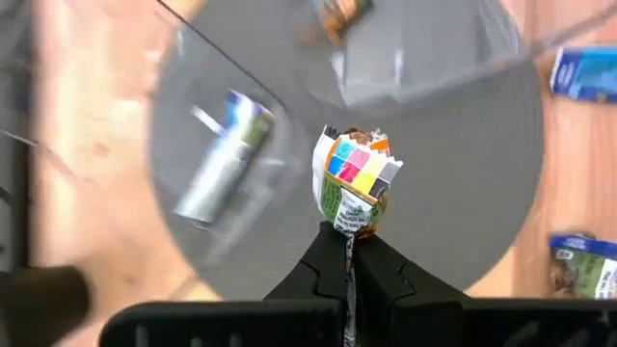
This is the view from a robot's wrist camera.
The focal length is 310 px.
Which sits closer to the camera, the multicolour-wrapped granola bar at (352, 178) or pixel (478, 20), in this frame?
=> Closer: the multicolour-wrapped granola bar at (352, 178)
